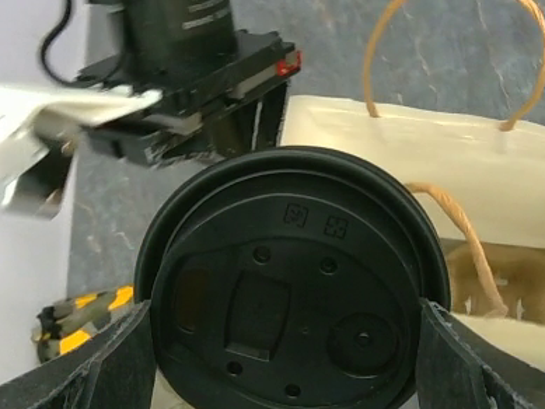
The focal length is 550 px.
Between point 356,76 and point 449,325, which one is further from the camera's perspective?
point 356,76

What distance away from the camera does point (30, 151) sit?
0.198 meters

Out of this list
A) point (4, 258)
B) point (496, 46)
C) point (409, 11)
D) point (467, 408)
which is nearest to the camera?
point (467, 408)

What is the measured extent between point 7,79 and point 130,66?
0.653 meters

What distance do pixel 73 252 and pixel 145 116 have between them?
66.2 cm

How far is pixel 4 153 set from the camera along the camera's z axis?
19.2 centimetres

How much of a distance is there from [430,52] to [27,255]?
60.7 cm

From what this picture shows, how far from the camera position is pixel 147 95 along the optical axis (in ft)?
0.764

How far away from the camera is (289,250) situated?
14.1cm

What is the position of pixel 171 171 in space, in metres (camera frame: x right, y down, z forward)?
(-0.139, -0.045, 0.774)

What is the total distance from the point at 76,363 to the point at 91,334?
2.188ft

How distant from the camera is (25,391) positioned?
87 millimetres

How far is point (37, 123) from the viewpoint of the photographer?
0.200 metres

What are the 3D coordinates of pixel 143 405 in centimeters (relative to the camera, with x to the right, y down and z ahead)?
(-2.9, 4.5, 12.0)

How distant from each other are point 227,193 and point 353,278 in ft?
0.130

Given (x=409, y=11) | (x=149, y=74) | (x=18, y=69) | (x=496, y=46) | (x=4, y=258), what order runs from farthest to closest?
(x=18, y=69)
(x=4, y=258)
(x=409, y=11)
(x=496, y=46)
(x=149, y=74)

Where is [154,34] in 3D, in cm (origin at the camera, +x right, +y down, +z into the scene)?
(-4.9, -7.1, 23.9)

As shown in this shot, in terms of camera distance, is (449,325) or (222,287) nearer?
(449,325)

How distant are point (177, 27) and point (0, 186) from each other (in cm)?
9.8

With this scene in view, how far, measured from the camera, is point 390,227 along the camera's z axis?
0.142 meters

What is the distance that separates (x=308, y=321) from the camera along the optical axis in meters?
0.141

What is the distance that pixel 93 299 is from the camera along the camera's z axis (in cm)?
76.3

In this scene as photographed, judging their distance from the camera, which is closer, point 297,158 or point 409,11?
point 297,158
